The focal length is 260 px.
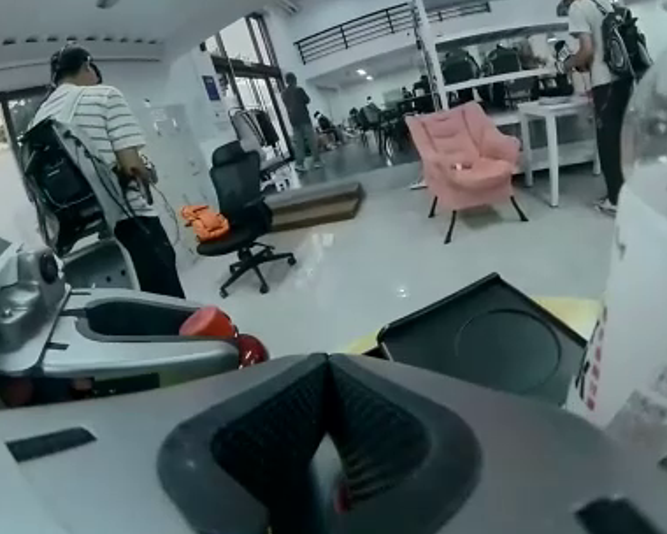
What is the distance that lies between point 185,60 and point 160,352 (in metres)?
4.804

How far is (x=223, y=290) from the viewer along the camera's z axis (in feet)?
6.799

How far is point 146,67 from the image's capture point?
2443 mm

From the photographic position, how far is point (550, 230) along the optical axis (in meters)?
1.459

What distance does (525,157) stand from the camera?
6.329 feet

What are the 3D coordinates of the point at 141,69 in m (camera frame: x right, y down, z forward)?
(-2.522, -2.479, 2.384)

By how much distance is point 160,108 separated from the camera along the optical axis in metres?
2.368

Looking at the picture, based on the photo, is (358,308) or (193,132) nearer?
(358,308)

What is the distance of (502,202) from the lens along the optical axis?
6.382ft

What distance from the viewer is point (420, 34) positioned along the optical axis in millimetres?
1960

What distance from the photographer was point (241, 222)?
2.011 metres

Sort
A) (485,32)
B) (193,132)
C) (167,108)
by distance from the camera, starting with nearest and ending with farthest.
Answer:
(485,32) < (167,108) < (193,132)

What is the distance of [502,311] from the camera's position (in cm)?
22.5

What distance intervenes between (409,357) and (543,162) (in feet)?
8.929

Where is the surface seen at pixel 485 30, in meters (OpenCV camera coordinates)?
(1.262, -1.848, 1.465)

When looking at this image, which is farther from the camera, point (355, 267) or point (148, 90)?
point (148, 90)

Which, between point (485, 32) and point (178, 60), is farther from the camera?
point (178, 60)

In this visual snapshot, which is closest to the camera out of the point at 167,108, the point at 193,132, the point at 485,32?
the point at 485,32

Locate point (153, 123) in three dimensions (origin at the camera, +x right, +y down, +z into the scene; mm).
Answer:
(-1999, -1521, 2306)

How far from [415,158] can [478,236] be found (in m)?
1.608

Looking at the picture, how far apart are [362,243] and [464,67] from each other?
1754 millimetres

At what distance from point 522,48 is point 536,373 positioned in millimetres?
5378

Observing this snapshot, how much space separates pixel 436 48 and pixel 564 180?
167.4 cm
